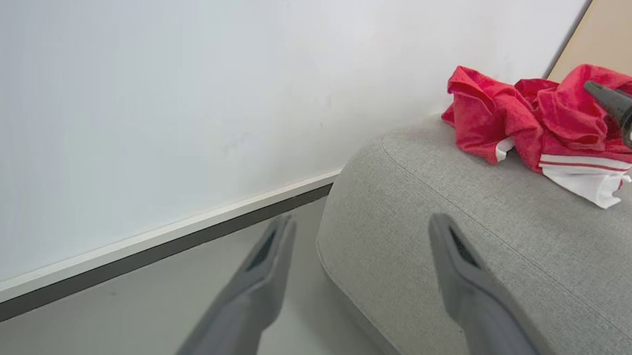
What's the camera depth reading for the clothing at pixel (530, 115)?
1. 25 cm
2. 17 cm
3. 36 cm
3
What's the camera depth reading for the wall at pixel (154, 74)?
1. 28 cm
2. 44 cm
2
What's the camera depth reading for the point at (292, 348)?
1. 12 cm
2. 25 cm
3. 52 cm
3
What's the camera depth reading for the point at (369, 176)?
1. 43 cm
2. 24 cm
1
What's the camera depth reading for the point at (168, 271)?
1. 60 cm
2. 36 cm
1
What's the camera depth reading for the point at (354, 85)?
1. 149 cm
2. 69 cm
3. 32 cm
2
